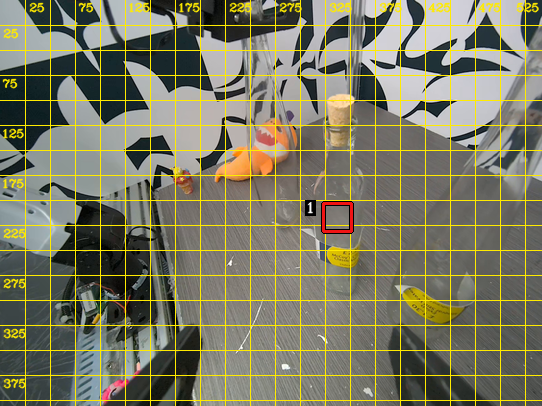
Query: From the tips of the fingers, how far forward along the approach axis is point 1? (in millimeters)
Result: About 148 mm, forward only.
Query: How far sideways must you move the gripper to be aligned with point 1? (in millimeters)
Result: 39 mm right to line up with point 1.
